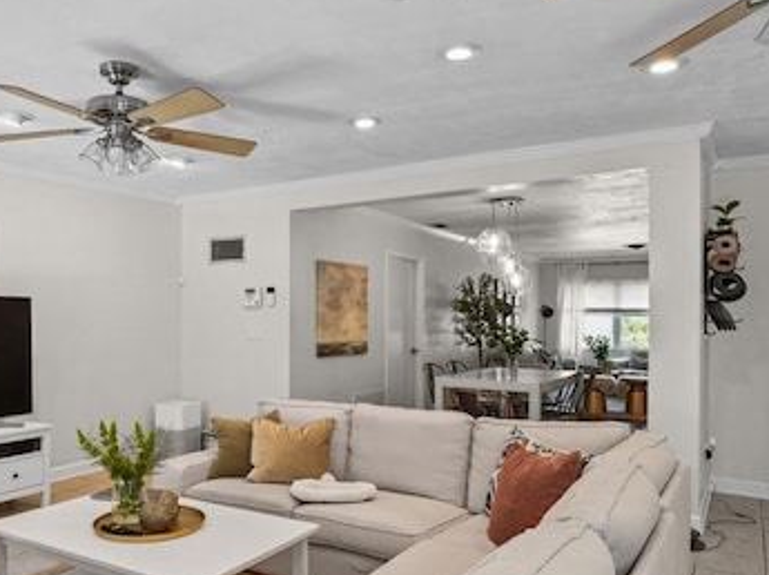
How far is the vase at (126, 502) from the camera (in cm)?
277.1
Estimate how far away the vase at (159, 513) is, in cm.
275.4
